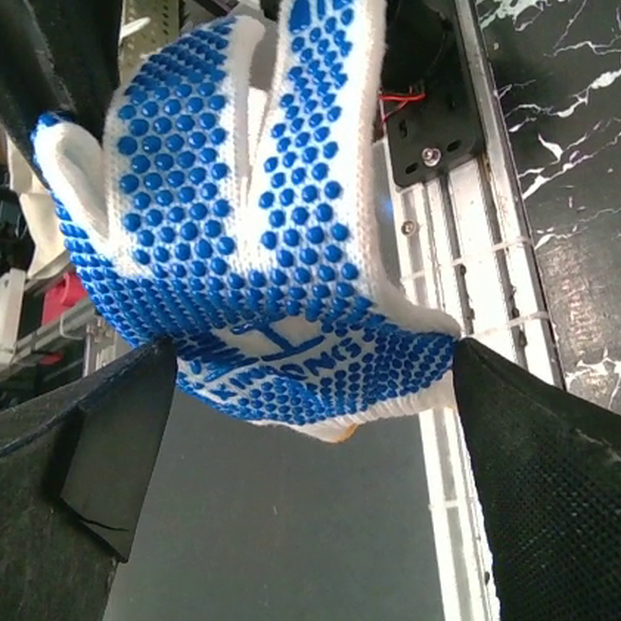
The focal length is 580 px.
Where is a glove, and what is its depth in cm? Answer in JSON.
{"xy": [210, 251], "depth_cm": 10.2}
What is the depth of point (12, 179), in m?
0.64
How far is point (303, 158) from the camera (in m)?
0.10
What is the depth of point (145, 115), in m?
0.11
